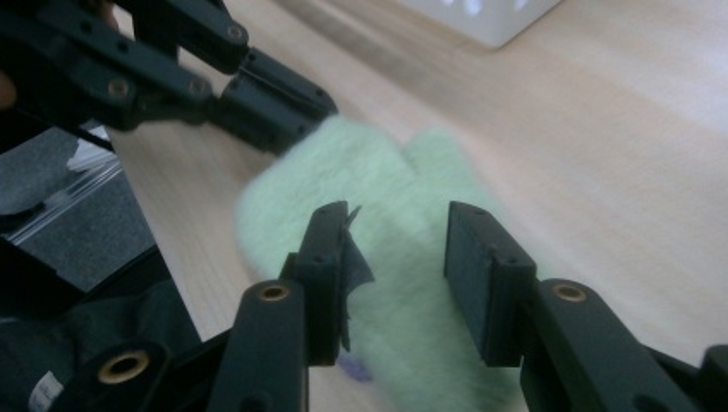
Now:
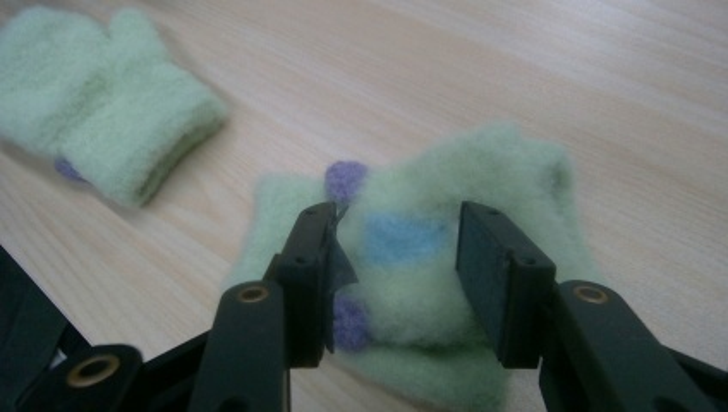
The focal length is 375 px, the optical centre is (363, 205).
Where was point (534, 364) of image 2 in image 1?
on the gripper
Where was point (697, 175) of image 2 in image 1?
out of view
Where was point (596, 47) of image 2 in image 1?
out of view
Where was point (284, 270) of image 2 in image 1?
on the gripper
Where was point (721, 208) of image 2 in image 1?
out of view
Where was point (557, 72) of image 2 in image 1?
out of view
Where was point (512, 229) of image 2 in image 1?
on the gripper
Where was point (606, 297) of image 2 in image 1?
on the gripper
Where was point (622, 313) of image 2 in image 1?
on the gripper
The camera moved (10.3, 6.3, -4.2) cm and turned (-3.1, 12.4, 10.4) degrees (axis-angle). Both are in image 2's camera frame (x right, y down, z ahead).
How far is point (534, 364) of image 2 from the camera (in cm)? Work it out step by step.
In image 1: it moves with the camera, so can't triangulate
Depth ≈ 7.0 cm
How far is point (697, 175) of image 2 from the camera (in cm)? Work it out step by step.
In image 1: out of view, so can't triangulate
Depth ≈ 13.0 cm
